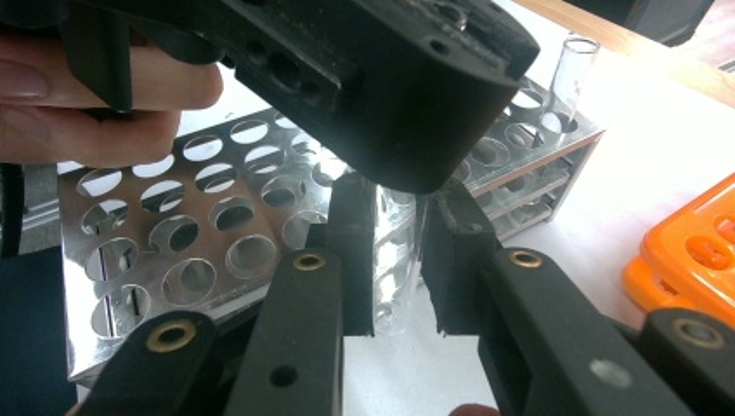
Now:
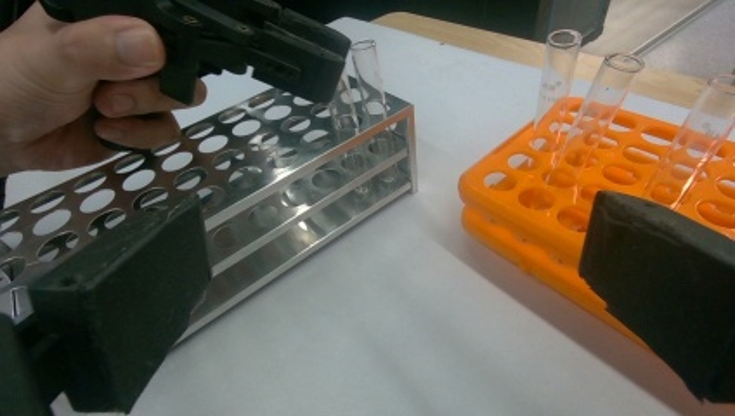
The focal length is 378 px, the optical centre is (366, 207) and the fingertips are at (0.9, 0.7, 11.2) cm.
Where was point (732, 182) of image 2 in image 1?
out of view
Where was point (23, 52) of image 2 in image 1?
out of view
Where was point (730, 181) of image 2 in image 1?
out of view
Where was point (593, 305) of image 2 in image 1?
out of view
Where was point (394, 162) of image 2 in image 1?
[551, 188]
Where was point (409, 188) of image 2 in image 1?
[548, 215]
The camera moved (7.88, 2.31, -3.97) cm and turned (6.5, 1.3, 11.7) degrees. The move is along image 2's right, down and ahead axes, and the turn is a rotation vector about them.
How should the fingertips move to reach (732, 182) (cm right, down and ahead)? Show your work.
Match in image 1: out of view, so can't triangulate
Depth by eye ≈ 19.2 cm
Right of the camera = (x - centre x) × depth / focal length = (732 - 366) × 19.2 / 378 = 18.6 cm
Down from the camera = (y - centre y) × depth / focal length = (182 - 207) × 19.2 / 378 = -1.3 cm
Offset = (right, down, depth) - fingertips = (18.6, -1.3, 19.2) - (0.9, 0.7, 11.2) = (17.7, -2.0, 8.0) cm
Would the fingertips close on that exact spot? no
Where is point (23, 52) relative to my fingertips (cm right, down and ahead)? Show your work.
Match in image 1: out of view, so can't triangulate
Depth by eye ≈ 15.0 cm
Right of the camera = (x - centre x) × depth / focal length = (23 - 366) × 15.0 / 378 = -13.6 cm
Down from the camera = (y - centre y) × depth / focal length = (52 - 207) × 15.0 / 378 = -6.2 cm
Offset = (right, down, depth) - fingertips = (-13.6, -6.2, 15.0) - (0.9, 0.7, 11.2) = (-14.5, -6.9, 3.8) cm
Would the fingertips close on that exact spot? no
